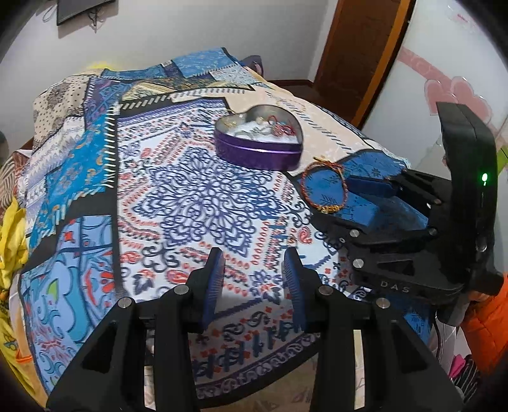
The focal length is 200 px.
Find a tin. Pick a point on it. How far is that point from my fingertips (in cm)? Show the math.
Where the fingertips would meet: at (254, 255), depth ≈ 13.1 cm
Tin: at (254, 155), depth ≈ 18.9 cm
Forward = object depth - fingertip depth = 18.9 - 13.1 = 5.8 cm
Right of the fingertips ≈ 0.0 cm
Down from the fingertips ≈ -8.3 cm
Straight-line distance = sqrt(forward^2 + right^2 + down^2) = sqrt(5.8^2 + 0.0^2 + (-8.3)^2) = 10.1 cm
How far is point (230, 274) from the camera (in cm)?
12.3
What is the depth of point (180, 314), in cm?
6.3
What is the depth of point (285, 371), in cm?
8.2
